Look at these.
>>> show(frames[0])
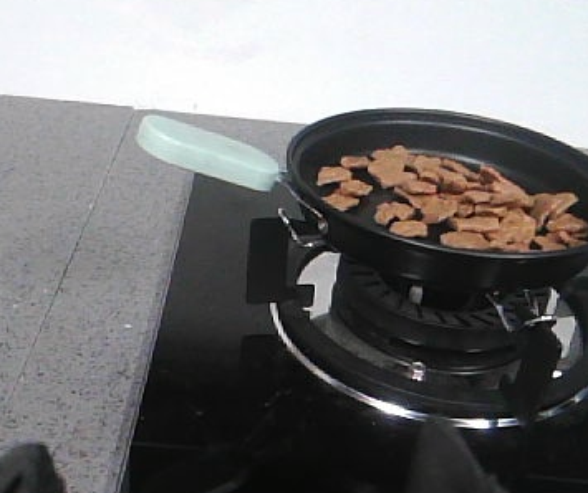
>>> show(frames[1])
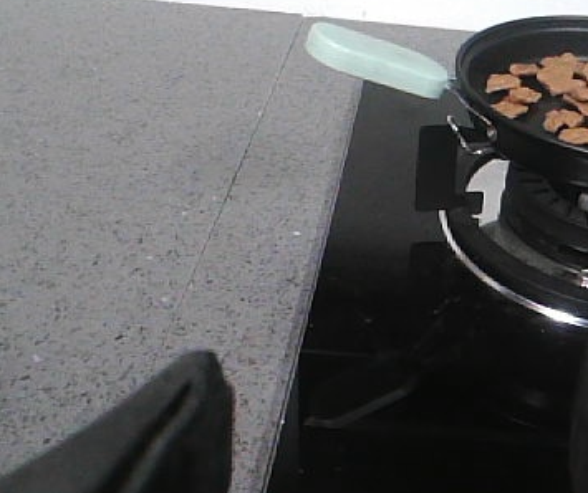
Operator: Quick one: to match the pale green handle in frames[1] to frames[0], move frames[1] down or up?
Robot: Down.
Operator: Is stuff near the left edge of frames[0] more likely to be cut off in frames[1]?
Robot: No.
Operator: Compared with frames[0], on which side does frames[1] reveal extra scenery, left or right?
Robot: Left.
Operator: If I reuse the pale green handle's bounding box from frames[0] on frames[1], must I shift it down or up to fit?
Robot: Up.
